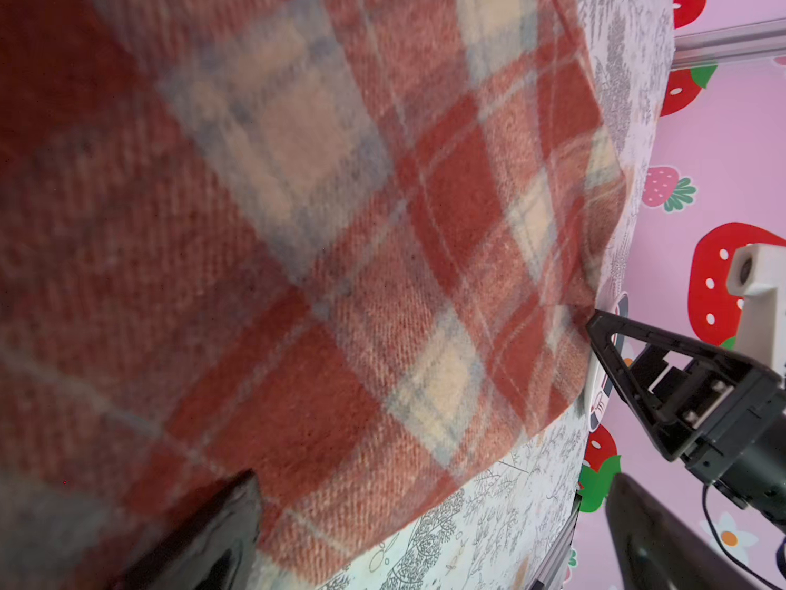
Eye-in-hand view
The lateral offset of the plaid cloth at (x=286, y=180) from the gripper fingertips is 1.3 in to the left.
The gripper-frame vertical offset from the gripper line to the plaid cloth at (x=286, y=180) comes out to 2.8 in up.
By my estimate, the plaid cloth at (x=286, y=180) is 3.2 in from the camera.
